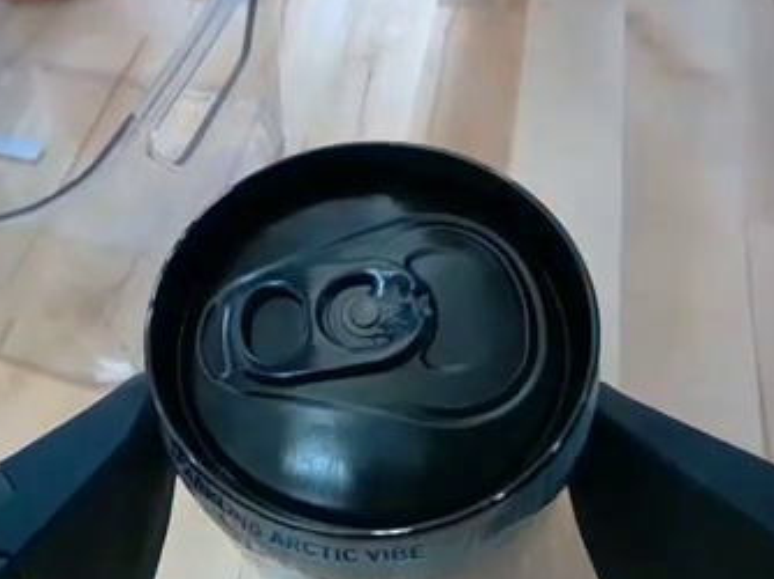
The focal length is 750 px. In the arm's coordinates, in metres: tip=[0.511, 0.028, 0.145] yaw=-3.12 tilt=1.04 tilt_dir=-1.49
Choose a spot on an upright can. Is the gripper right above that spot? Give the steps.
Upright can: at (364, 397)
Where the gripper would land: (373, 417)
Offset right in the image ≈ -0.001 m
Offset up in the image ≈ -0.008 m (measured in the arm's xy plane; from this camera angle, the point appears above the landing spot)
Image right, in the arm's axes = (cos(yaw), sin(yaw)) = (cos(-3.12), sin(-3.12)) = (-1.000, -0.022)
Image up, in the arm's axes = (-sin(yaw), cos(yaw)) = (0.022, -1.000)
Move = offset right × image right + offset up × image up = -0.001 × (-1.000, -0.022) + (-0.008) × (0.022, -1.000) = (0.001, 0.008) m
New position = tip + move = (0.511, 0.028) + (0.001, 0.008) = (0.512, 0.036) m
Length of the move = √(0.001² + 0.008²) = 0.008 m
Lined up (within 0.02 m)? 0.008 < 0.02, so yes
